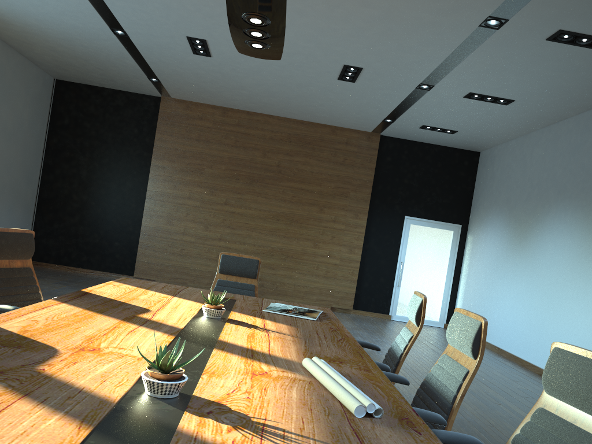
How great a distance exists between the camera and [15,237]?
3415mm

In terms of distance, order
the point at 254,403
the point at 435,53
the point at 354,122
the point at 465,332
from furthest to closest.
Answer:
the point at 354,122
the point at 435,53
the point at 465,332
the point at 254,403

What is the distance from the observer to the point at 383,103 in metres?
8.21

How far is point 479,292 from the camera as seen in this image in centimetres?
957

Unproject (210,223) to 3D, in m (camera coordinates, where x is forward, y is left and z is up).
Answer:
(10.20, 1.70, 0.44)

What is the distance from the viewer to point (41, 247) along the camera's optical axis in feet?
33.2

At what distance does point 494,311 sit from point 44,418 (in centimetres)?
860

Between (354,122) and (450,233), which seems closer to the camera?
(354,122)

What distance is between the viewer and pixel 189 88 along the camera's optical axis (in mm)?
9169

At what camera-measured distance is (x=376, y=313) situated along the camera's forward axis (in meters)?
10.5

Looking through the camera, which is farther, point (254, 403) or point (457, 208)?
point (457, 208)

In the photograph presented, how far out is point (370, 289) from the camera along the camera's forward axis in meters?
10.5

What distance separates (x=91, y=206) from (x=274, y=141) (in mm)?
3853

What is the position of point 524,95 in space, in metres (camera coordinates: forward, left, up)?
(6.84, -3.05, 2.00)

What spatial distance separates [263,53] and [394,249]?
297 inches

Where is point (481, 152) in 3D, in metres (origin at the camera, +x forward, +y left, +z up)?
(10.50, -3.81, 1.90)

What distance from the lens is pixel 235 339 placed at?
8.51ft

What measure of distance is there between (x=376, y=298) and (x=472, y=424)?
241 inches

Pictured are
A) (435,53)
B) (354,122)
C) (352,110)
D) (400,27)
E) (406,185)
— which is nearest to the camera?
(400,27)

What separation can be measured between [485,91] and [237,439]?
671 cm

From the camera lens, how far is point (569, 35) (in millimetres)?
4986

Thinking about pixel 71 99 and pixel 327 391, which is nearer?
pixel 327 391

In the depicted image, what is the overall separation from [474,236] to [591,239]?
371 cm
